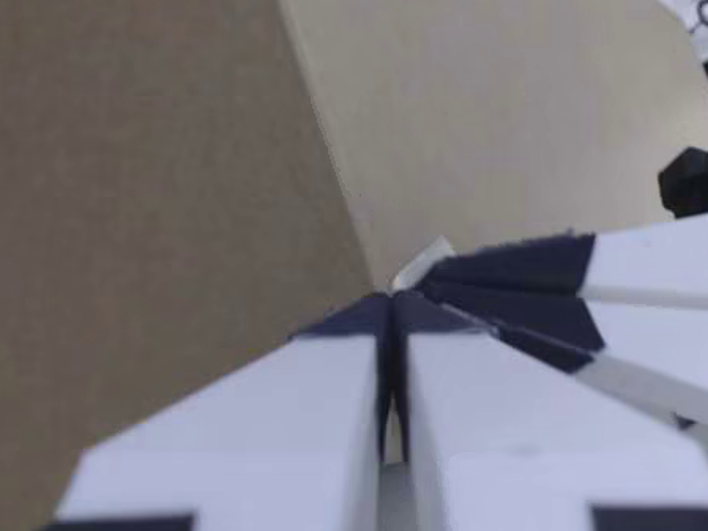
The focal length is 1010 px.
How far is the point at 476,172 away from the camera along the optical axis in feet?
0.751

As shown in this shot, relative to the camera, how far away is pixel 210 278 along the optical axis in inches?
7.66

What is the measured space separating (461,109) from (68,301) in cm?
9.8

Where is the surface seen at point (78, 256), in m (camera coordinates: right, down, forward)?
(-0.058, -0.002, 0.215)

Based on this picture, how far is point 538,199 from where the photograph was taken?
0.254 meters

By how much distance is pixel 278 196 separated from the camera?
0.186 metres

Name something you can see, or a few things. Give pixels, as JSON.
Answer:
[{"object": "small pale scrap", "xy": [417, 267]}]

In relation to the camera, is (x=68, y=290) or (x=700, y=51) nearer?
(x=68, y=290)

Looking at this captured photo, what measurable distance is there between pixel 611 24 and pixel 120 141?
0.243 m

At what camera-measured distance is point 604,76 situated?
0.352 m

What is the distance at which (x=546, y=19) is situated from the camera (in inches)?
12.51

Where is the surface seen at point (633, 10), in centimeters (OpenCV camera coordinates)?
(12.2, -11.2, 43.4)

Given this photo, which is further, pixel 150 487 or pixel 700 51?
pixel 700 51

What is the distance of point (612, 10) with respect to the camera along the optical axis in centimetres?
40.0

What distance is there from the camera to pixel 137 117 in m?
0.206

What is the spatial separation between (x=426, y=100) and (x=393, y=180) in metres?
0.034

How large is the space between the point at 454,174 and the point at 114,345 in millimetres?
80
